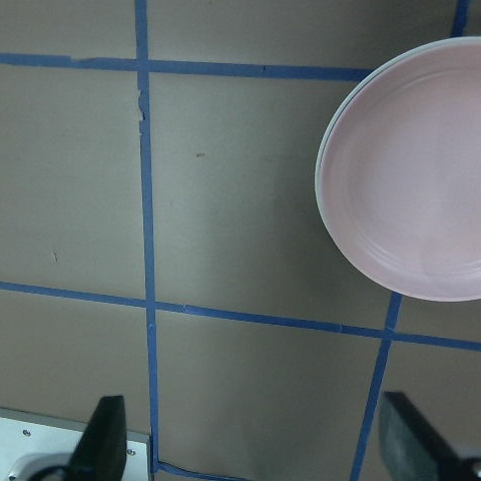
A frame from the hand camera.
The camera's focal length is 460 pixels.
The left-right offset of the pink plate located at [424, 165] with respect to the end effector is 6 in to the right.
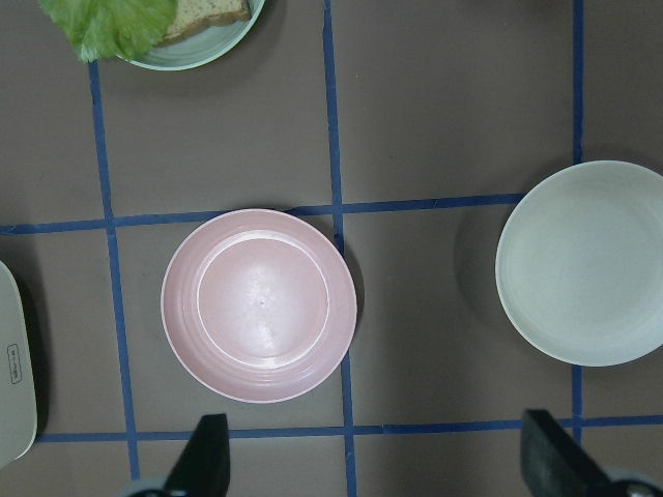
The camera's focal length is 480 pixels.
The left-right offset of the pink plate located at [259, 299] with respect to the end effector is 4 in to the left.
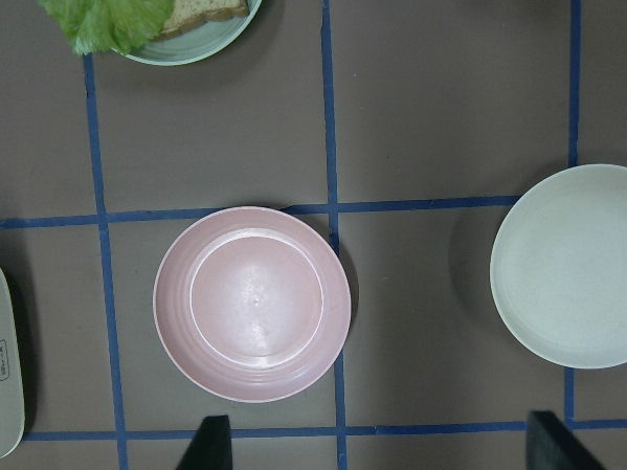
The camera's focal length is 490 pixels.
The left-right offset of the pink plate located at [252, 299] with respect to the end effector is 4 in to the left.
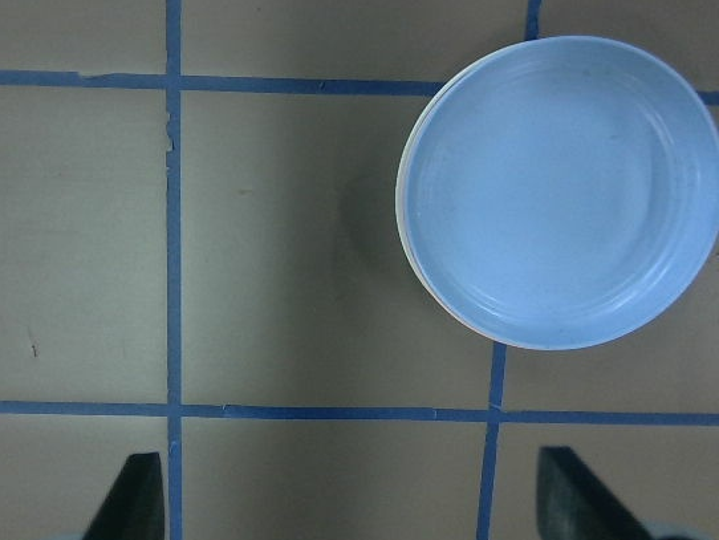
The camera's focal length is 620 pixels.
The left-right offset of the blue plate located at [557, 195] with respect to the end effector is 7 in to the right.
